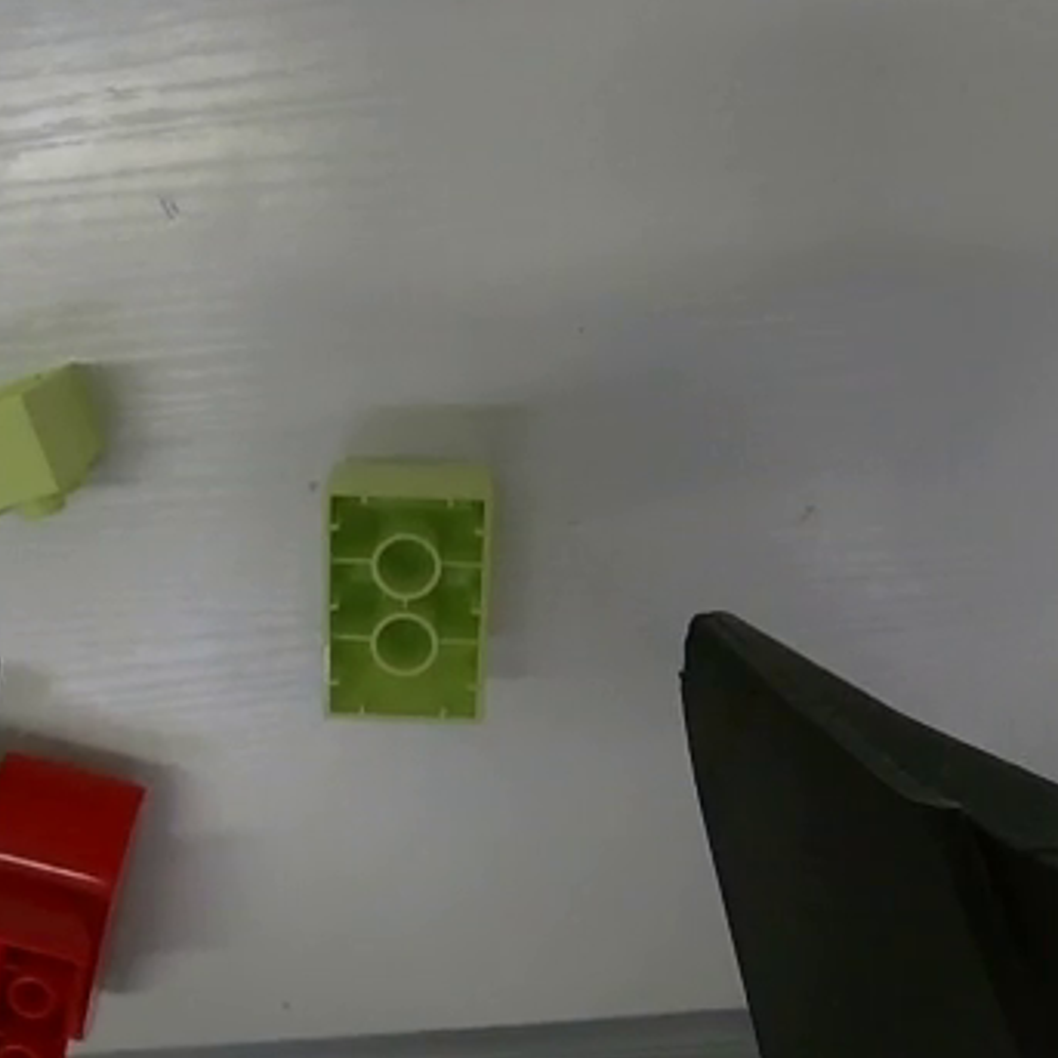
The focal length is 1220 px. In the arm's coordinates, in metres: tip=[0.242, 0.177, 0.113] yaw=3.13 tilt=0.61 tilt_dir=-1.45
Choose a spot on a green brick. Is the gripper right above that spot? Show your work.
Green brick: at (411, 593)
Where the gripper would land: (393, 467)
Offset right in the picture ≈ 0.004 m
Offset up in the picture ≈ -0.023 m
Picture right, in the arm's axes = (cos(yaw), sin(yaw)) = (cos(3.13), sin(3.13)) = (-1.000, 0.012)
Picture up, in the arm's axes = (-sin(yaw), cos(yaw)) = (-0.012, -1.000)
Move = offset right × picture right + offset up × picture up = 0.004 × (-1.000, 0.012) + (-0.023) × (-0.012, -1.000) = (-0.004, 0.023) m
New position = tip + move = (0.242, 0.177) + (-0.004, 0.023) = (0.238, 0.200) m
Length of the move = √((-0.004)² + 0.023²) = 0.023 m
Lined up (within 0.02 m)? 0.023 ≥ 0.02, so no
